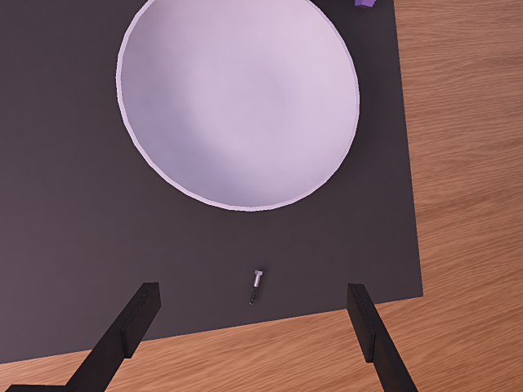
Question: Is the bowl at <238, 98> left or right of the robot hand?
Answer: Left

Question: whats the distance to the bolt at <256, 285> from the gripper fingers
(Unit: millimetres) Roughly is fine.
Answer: About 137mm

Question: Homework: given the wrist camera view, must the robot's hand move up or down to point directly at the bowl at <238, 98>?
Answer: Up

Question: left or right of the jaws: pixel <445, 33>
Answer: Right

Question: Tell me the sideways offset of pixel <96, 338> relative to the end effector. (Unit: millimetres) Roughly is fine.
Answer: Left 125mm

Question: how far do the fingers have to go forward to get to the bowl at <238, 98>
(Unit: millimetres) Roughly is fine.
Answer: About 169mm

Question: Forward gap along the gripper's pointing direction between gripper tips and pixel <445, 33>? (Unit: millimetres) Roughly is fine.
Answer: About 267mm

